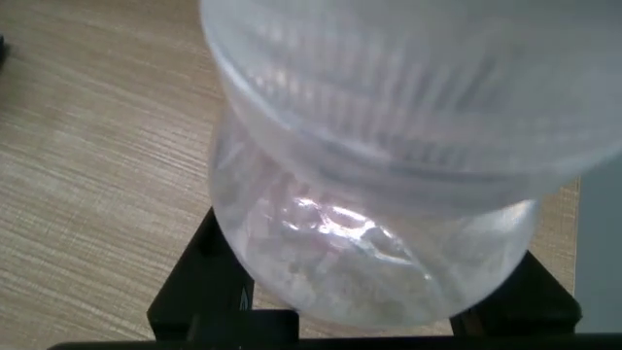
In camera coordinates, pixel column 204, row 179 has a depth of 7.7 inches.
